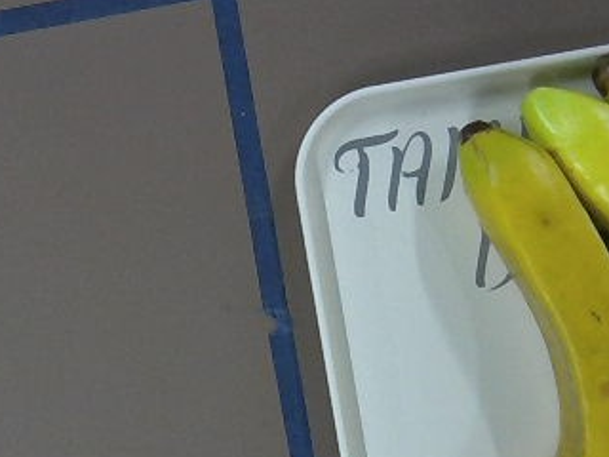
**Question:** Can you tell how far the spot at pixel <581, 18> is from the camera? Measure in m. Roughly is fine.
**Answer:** around 0.37 m

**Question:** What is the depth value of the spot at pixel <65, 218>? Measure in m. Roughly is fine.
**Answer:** around 0.35 m

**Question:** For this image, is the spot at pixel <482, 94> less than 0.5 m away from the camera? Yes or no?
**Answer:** yes

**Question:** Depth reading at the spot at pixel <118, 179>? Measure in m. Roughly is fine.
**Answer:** around 0.35 m

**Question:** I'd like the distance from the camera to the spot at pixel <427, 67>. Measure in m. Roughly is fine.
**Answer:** around 0.36 m

